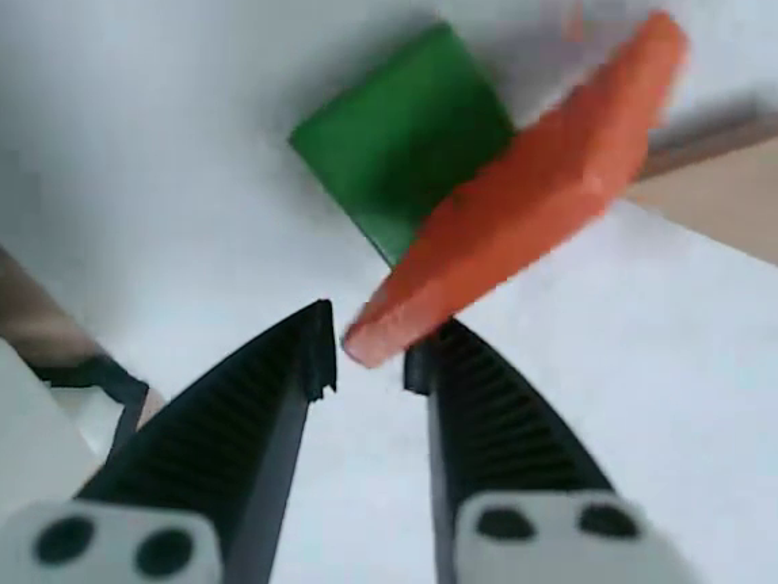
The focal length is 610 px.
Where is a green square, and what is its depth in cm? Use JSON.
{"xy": [410, 133], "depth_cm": 12.1}
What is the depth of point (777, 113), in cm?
11.8
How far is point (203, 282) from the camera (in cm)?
15.2
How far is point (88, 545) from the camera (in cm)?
7.2
